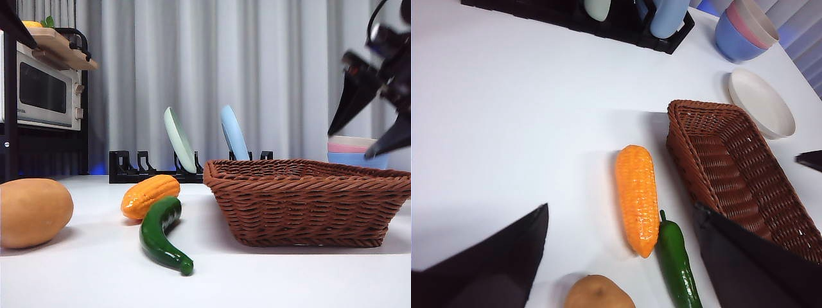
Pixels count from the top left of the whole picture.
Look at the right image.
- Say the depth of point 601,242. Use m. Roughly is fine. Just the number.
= 0.32
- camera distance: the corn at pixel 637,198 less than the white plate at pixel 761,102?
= Yes
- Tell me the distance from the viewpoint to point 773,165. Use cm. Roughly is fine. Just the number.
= 43
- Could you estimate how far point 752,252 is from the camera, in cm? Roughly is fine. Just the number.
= 9
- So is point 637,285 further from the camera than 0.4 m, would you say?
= No
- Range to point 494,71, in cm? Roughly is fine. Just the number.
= 37
